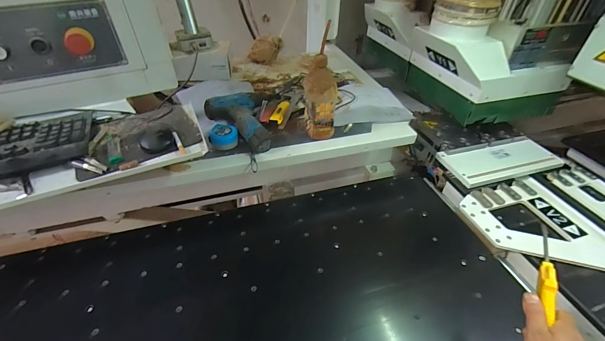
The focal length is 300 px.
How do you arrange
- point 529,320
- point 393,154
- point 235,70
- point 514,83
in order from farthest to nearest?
point 393,154, point 235,70, point 514,83, point 529,320

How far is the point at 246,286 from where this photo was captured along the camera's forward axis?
60.0 cm

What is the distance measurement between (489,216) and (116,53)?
3.004 feet

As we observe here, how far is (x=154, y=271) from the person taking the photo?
2.047 ft

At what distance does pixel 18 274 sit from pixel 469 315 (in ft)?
2.991

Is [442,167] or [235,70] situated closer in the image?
[442,167]

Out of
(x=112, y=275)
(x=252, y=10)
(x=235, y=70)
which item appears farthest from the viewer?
(x=252, y=10)

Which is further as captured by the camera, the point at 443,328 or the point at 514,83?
the point at 514,83

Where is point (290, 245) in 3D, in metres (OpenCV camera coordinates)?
(-0.027, 0.171, 0.674)

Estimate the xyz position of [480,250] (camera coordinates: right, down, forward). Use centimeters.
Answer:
(40.9, 18.4, 68.2)

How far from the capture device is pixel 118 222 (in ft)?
3.401

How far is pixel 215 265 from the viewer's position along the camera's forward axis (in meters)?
0.635

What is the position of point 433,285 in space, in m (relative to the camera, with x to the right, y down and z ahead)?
(0.267, 0.236, 0.609)

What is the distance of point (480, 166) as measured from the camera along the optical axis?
2.878ft

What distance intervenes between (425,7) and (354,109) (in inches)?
21.36

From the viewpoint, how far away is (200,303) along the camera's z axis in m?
0.573

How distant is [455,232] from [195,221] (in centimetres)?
62.8

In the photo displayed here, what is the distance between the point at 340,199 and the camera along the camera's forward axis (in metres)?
0.784

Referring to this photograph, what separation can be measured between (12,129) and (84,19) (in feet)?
0.798

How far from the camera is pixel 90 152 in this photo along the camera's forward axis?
545 mm

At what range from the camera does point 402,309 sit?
1.870ft

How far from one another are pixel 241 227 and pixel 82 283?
1.089 feet

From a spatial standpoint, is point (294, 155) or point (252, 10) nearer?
point (294, 155)
